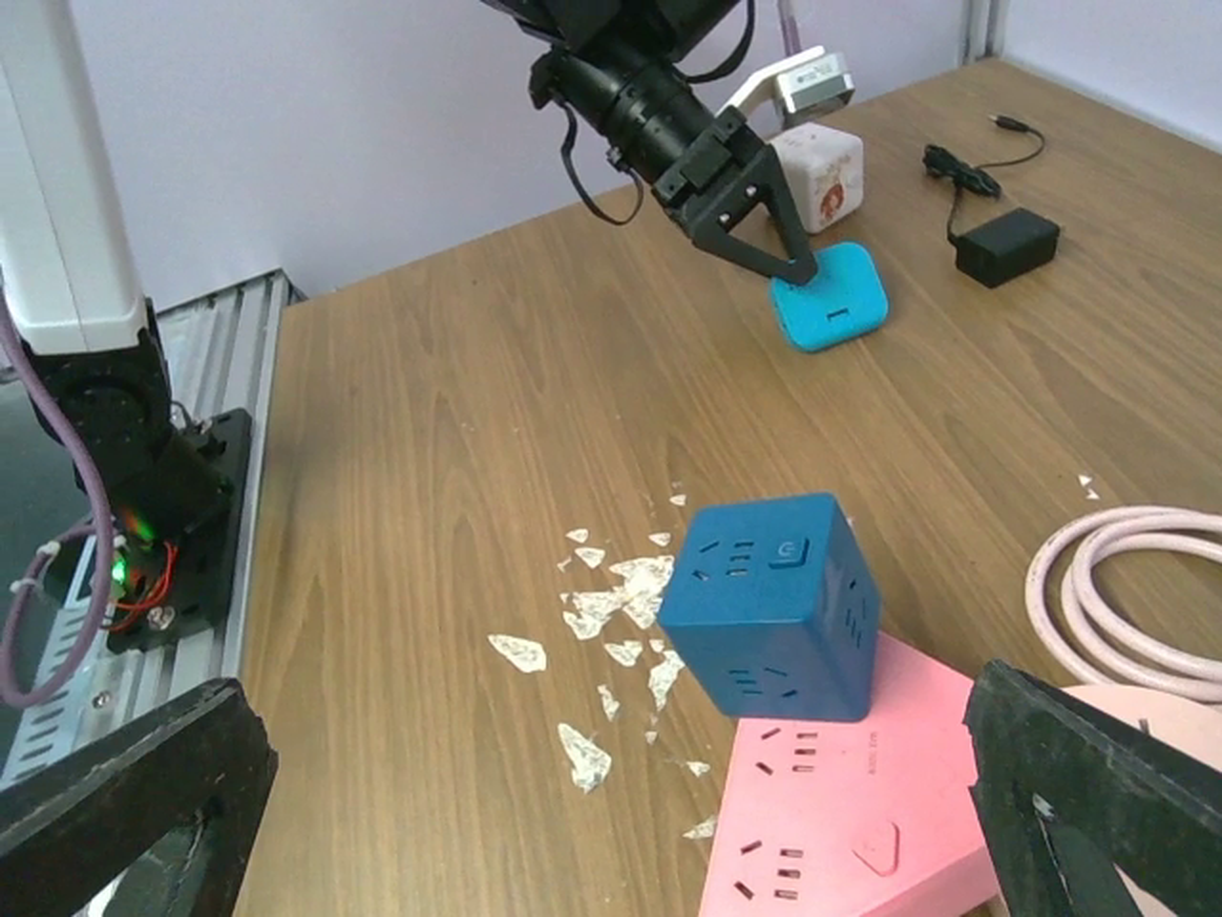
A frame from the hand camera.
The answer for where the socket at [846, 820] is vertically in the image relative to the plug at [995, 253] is down.
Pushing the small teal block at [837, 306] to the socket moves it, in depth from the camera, closer
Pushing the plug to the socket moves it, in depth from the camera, closer
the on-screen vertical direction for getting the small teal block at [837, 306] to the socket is down
